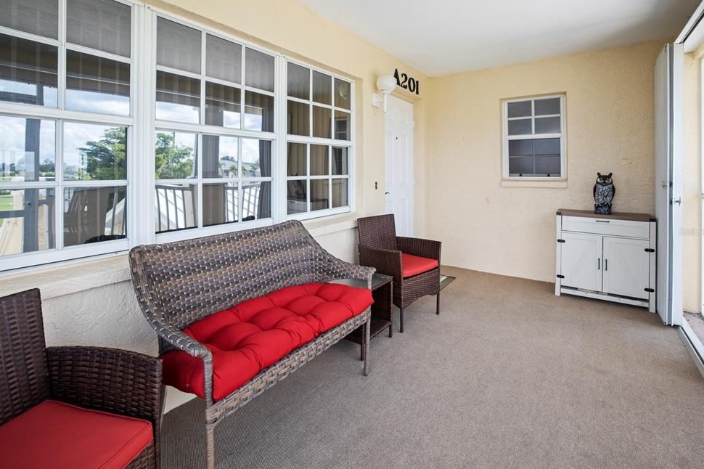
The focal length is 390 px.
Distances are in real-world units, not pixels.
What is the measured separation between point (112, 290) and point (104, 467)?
1.04 meters

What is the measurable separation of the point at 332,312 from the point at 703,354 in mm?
2652

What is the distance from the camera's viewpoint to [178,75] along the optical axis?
7.81 feet

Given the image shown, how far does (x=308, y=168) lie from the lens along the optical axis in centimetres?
353

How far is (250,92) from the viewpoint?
2.87 metres

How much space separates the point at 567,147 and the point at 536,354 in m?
2.80

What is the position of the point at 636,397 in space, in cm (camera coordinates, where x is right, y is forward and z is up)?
(169, 237, -97)

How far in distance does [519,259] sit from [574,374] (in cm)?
259

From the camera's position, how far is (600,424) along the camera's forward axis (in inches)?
83.3

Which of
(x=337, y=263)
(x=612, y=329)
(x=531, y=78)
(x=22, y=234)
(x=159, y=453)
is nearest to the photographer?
(x=159, y=453)

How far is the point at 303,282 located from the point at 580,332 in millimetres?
2380

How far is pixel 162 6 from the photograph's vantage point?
2222mm

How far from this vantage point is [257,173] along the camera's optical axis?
9.90ft

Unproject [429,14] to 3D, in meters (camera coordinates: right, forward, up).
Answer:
(0.67, 3.39, 1.90)

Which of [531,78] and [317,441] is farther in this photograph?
[531,78]

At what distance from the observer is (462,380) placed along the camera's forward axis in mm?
2575

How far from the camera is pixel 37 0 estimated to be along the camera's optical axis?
179 cm

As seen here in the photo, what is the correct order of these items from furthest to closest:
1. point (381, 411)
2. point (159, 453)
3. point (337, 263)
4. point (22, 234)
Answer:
1. point (337, 263)
2. point (381, 411)
3. point (22, 234)
4. point (159, 453)

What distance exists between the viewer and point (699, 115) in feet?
11.8

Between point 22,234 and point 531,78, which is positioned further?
point 531,78

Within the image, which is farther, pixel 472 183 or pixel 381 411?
pixel 472 183

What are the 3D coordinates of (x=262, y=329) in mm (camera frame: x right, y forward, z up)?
(-476, 2094, -506)

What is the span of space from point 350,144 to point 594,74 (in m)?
2.85
